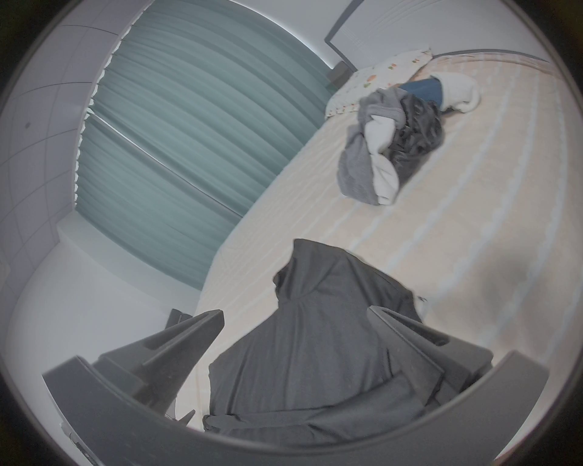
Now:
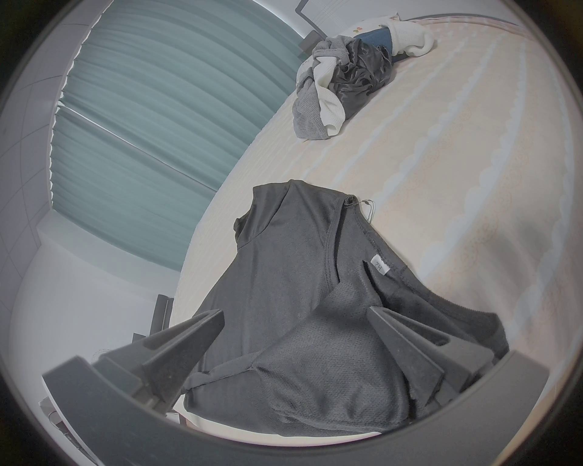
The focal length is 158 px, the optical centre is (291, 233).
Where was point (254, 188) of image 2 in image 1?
[295, 240]
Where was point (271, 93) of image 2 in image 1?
[300, 124]
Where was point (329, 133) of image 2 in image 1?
[380, 201]
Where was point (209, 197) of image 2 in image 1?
[234, 222]
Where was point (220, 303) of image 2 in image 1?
[257, 352]
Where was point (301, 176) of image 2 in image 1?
[350, 245]
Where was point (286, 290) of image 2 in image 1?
[337, 363]
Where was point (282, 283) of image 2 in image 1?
[333, 356]
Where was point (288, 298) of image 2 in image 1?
[339, 372]
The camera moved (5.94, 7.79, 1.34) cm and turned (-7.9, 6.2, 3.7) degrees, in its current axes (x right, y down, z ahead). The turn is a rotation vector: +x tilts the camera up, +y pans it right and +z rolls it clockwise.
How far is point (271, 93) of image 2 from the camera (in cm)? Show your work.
Match in image 1: (300, 124)
Lens distortion: too large to triangulate
Estimated depth ~ 110.7 cm
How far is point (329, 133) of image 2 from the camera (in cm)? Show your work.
Match in image 1: (380, 201)
Lens distortion: too large to triangulate
Estimated depth ~ 25.4 cm
